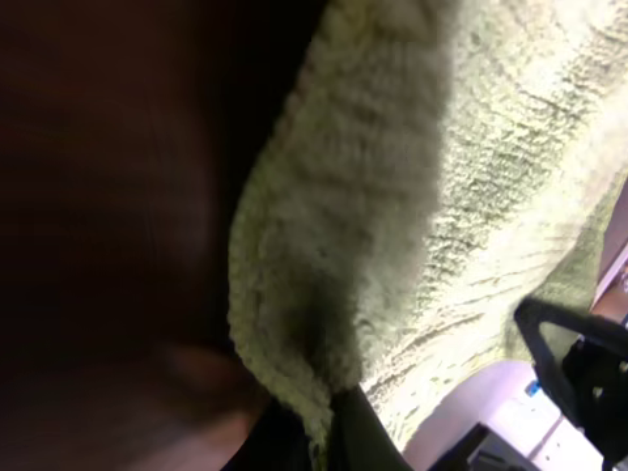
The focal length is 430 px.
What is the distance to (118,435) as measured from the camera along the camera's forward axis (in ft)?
0.223

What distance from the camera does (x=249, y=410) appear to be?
0.309 feet

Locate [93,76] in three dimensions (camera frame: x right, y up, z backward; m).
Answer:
(-0.020, 0.015, -0.039)

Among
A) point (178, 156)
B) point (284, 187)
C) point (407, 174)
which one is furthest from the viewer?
point (407, 174)

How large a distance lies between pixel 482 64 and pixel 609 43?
0.269 ft

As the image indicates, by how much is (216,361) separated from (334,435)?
0.081 ft

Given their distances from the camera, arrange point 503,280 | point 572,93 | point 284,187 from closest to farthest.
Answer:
point 284,187, point 572,93, point 503,280

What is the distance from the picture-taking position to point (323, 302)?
0.093 metres

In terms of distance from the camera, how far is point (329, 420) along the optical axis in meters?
0.073

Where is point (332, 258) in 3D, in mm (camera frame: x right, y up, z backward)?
(4, -5, -90)

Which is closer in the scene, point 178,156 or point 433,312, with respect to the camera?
point 178,156

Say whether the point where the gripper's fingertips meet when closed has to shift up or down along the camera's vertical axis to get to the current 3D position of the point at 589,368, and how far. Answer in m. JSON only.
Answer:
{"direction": "down", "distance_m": 0.046}

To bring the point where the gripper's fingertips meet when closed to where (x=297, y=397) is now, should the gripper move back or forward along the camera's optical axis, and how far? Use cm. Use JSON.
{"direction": "back", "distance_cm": 1.8}

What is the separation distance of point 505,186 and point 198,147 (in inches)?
4.61

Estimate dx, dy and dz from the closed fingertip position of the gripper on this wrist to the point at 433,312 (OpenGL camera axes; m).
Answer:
(0.042, 0.007, -0.051)

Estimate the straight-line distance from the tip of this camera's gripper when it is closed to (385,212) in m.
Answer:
0.042

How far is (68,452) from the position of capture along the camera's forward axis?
62 millimetres

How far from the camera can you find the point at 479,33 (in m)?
0.091

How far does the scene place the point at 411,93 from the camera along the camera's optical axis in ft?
0.277

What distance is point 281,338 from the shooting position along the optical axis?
0.284 feet

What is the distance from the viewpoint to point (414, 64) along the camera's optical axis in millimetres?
81

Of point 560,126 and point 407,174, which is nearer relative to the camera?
point 407,174

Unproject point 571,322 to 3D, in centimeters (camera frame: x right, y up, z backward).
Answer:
(15.3, -5.2, -25.0)

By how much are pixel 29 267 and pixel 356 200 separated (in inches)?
2.31

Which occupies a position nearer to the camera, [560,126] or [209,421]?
[209,421]

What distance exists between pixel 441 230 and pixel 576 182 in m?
0.117

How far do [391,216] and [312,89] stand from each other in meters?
0.040
